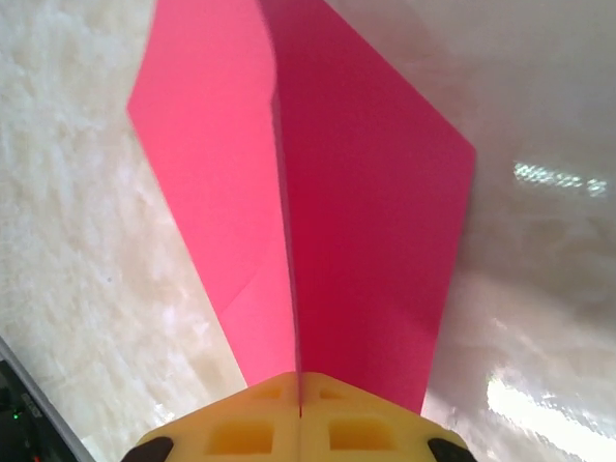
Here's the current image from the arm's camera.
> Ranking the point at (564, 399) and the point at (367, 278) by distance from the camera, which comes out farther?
Given the point at (564, 399) and the point at (367, 278), the farther one from the lens is the point at (367, 278).
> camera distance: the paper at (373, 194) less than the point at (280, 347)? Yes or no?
Yes.
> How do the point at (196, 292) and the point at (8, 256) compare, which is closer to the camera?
Of the two, the point at (196, 292) and the point at (8, 256), the one nearest the camera is the point at (196, 292).
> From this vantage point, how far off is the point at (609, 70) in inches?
The camera sees the point at (609, 70) at a depth of 3.8 in.
